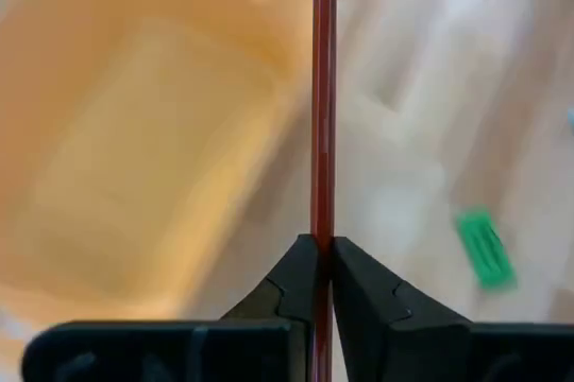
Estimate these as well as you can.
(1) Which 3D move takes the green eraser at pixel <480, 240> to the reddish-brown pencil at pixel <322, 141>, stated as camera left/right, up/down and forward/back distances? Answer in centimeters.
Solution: left 10.6 cm / up 4.4 cm / back 11.1 cm
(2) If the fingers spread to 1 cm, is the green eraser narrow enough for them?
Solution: no
